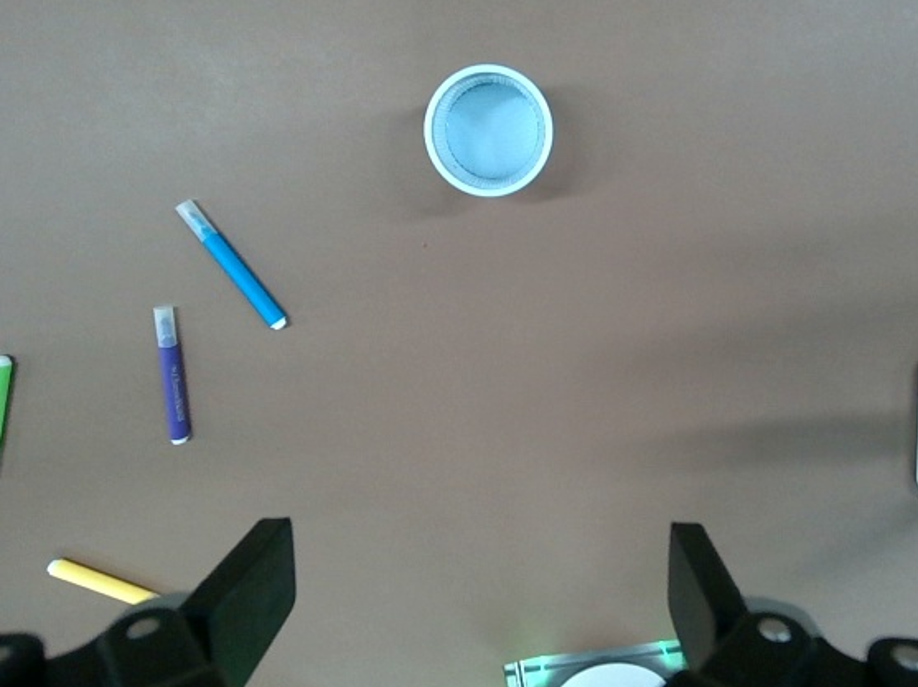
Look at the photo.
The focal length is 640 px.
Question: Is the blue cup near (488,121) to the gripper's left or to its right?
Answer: Left

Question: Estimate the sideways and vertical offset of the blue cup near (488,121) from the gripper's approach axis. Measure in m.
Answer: Left 0.021 metres, up 0.170 metres

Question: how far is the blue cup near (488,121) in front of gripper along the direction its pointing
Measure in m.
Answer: Around 0.390 metres

